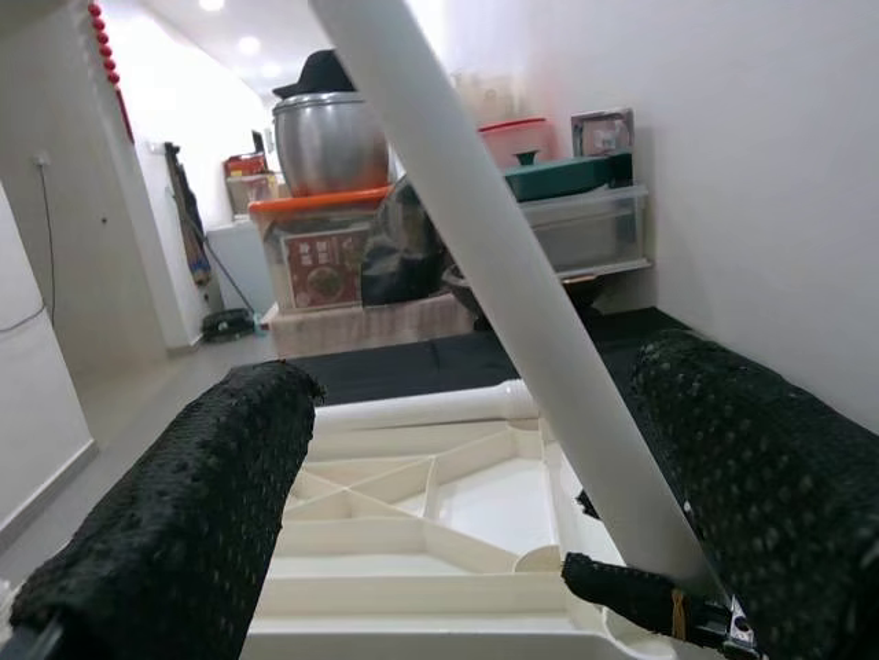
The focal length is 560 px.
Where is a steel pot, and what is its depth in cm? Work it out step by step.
Location: (327, 134)
Endpoints: (326, 94), (337, 191)
Size in the image = √((337 − 326)² + (191 − 94)²) = 98 px
Physical size ≈ 18.8 cm
Distance = focal length × physical size ÷ size in the image = 560 × 18.8 ÷ 98 = 107.4 cm
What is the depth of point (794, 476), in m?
0.06
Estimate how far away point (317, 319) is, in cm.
109.4
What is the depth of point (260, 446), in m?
0.08
